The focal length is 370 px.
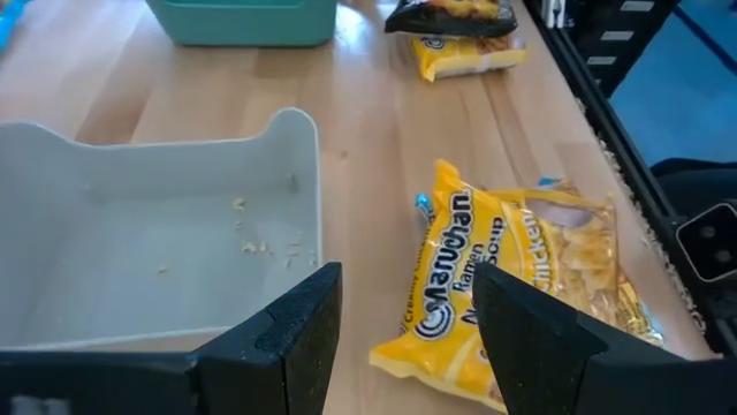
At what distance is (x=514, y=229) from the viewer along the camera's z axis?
20.7cm

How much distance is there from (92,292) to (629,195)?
416 mm

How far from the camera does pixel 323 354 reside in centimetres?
8.2

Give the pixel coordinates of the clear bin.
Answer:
(161,231)

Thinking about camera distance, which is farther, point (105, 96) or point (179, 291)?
point (105, 96)

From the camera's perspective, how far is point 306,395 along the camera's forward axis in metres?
0.07

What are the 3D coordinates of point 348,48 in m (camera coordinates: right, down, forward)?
(-0.026, -0.180, 0.411)

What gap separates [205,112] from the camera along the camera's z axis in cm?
34.6

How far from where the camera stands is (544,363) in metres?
0.07

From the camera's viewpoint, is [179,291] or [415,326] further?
[179,291]

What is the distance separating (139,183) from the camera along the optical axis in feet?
0.86

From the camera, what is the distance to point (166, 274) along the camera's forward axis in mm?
252

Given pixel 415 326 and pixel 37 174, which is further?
pixel 37 174

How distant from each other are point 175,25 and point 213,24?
39 mm

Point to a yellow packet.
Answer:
(466, 259)

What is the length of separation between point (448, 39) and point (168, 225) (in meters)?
0.31

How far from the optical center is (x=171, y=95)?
0.36 m

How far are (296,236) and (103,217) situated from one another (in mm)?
144

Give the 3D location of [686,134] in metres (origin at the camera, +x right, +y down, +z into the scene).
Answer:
(1.303, -0.320, 1.525)
